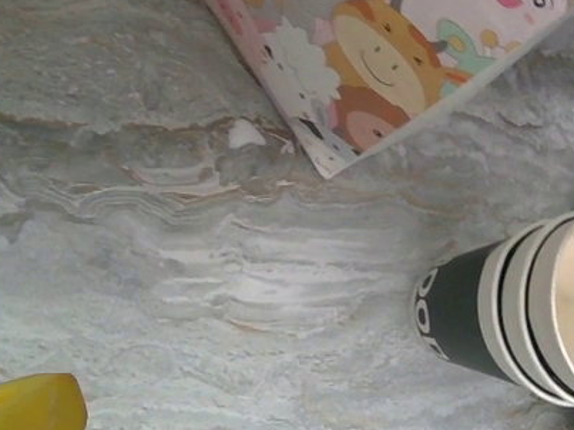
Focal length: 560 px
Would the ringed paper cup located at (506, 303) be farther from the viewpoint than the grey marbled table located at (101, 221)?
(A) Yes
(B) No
(B)
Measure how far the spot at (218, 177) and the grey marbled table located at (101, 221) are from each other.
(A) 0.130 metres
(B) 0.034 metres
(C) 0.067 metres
(C)
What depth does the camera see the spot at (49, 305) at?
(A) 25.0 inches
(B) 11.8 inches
(B)
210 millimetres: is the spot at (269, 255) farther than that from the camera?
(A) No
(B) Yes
(B)
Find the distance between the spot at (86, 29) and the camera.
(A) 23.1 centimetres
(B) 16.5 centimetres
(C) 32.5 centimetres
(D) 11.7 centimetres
(C)
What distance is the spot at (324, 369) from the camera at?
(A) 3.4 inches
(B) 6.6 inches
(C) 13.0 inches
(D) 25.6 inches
(C)
